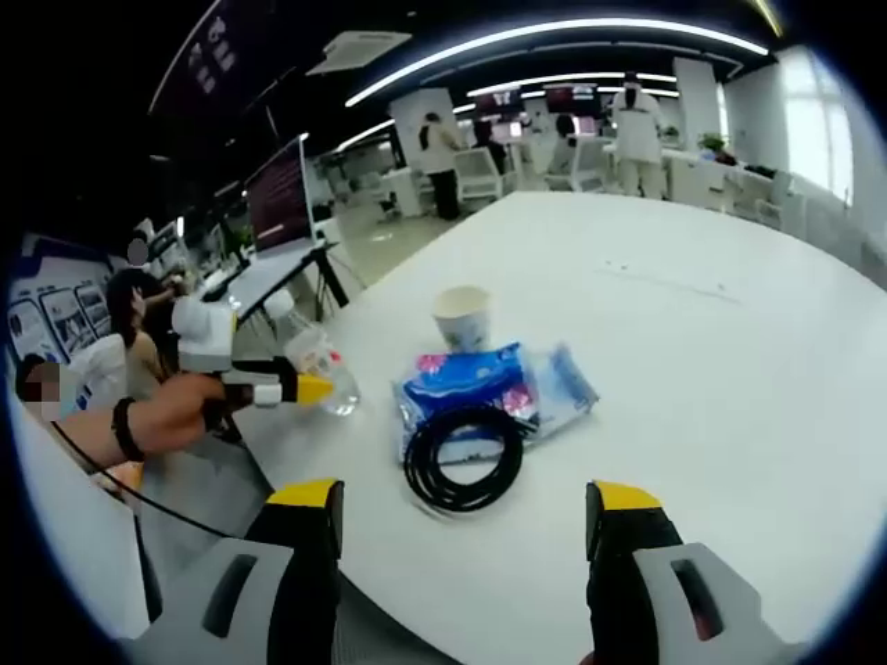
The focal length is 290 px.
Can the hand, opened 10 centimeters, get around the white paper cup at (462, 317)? Yes
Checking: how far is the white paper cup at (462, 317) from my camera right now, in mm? Somewhere near 325 millimeters.
